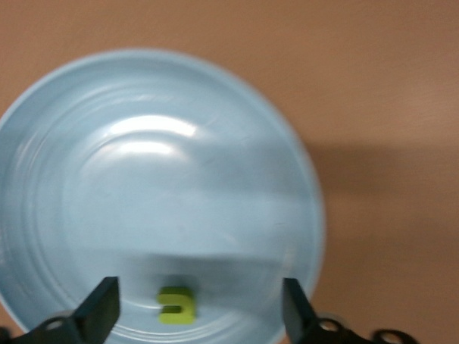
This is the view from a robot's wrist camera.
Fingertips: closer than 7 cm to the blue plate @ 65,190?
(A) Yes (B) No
(B) No
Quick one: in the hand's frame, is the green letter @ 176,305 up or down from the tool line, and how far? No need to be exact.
down 2 cm
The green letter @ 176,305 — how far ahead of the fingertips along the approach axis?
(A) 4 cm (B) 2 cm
(B) 2 cm
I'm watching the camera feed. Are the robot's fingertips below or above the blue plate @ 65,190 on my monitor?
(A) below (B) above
(A) below
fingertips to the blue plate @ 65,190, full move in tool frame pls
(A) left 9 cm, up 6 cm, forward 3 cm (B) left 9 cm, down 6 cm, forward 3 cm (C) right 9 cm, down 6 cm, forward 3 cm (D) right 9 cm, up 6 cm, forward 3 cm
(A) left 9 cm, up 6 cm, forward 3 cm
